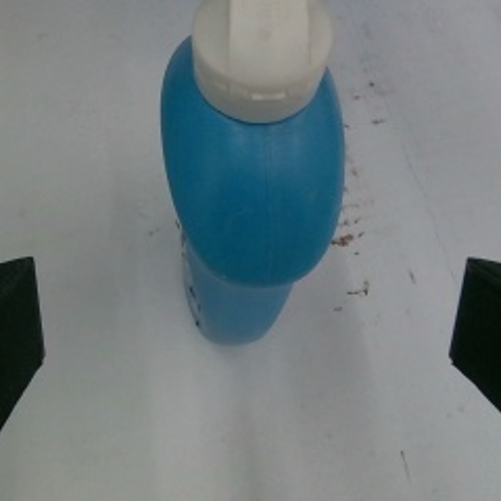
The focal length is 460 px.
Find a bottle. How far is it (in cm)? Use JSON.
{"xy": [251, 120], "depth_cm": 11.0}
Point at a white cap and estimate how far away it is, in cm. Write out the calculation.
Pixel: (261, 38)
Edges: (195, 61), (326, 61)
Size in the image = 326 - 195 = 131 px
True size: about 2.9 cm
Depth = focal length * true size / size in the image = 460 * 2.9 / 131 = 10.2 cm
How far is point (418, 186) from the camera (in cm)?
29.9
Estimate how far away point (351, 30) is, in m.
0.344
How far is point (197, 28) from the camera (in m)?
0.101
